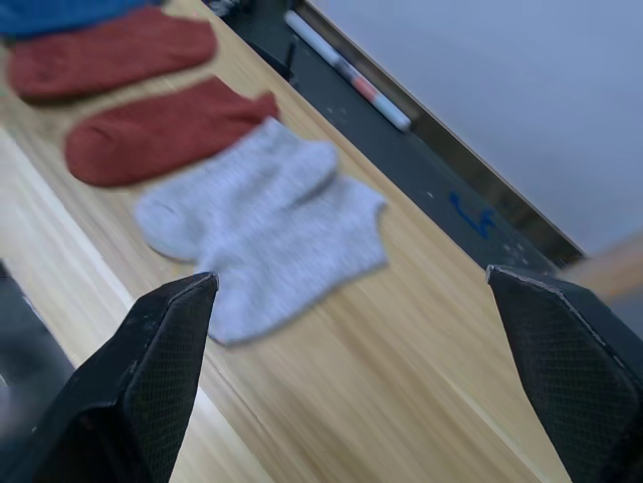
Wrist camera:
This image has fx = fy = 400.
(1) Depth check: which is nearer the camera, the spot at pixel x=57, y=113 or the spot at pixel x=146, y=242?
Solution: the spot at pixel x=146, y=242
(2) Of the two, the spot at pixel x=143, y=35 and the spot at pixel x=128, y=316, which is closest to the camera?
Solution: the spot at pixel x=128, y=316
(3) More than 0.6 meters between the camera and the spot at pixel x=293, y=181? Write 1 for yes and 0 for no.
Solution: 0
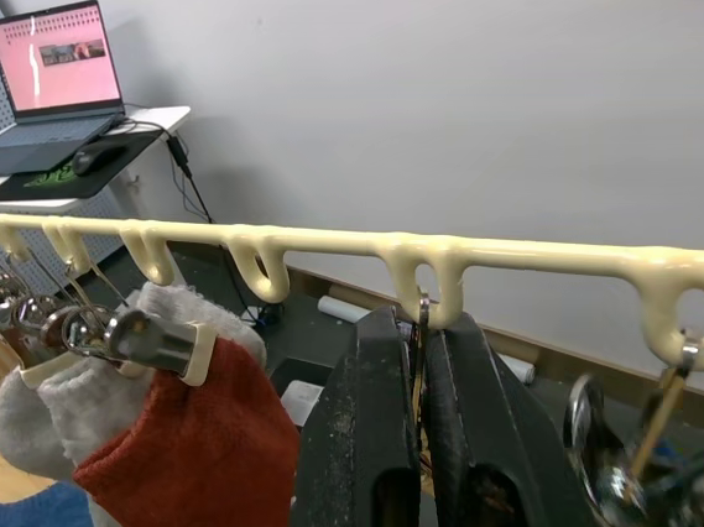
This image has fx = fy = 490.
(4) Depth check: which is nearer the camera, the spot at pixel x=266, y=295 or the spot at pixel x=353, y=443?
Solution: the spot at pixel x=353, y=443
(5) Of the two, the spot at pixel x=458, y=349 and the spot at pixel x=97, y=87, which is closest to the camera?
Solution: the spot at pixel x=458, y=349
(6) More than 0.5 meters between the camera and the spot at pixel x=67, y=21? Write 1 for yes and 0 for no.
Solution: 1
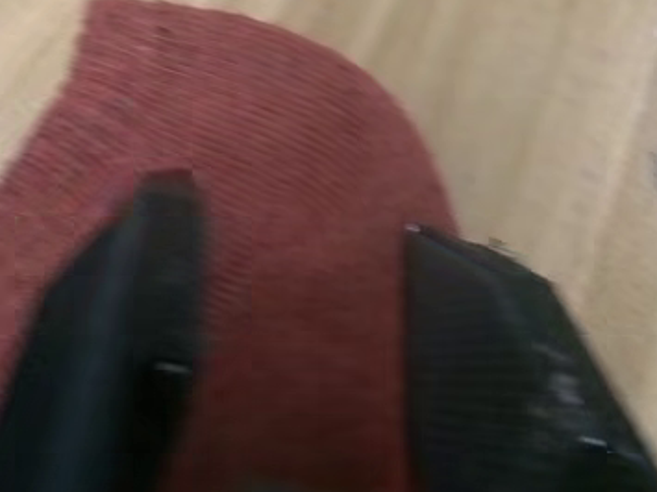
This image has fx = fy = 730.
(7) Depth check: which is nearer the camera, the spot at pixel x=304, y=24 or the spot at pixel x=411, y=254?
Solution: the spot at pixel x=411, y=254
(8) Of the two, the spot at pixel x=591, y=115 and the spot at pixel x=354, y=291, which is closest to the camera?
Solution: the spot at pixel x=354, y=291
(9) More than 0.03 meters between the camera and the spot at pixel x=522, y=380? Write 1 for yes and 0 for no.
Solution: 1
